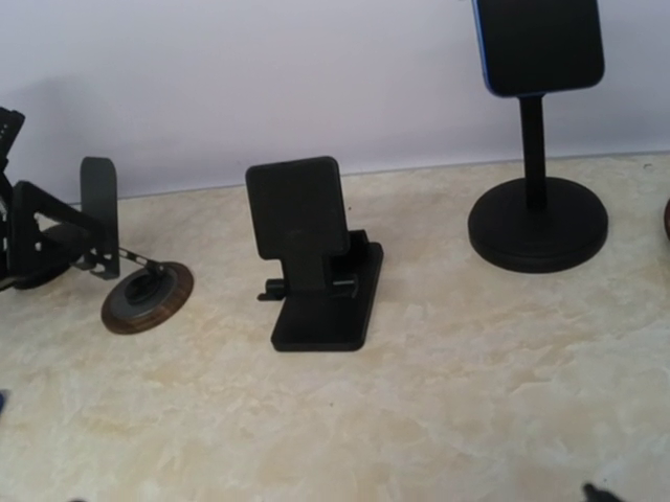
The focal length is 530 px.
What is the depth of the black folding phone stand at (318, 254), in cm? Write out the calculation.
Physical span ≈ 13.4 cm
Endpoints: (308, 159), (329, 350)
Span in the image = √((329 − 308)² + (350 − 159)²) = 192 px
Distance from the camera = focal length × physical span ÷ span in the image = 530 × 13.4 ÷ 192 = 37.0 cm
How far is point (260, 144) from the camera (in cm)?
60.6
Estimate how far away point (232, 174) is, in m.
0.645
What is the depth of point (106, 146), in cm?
66.8
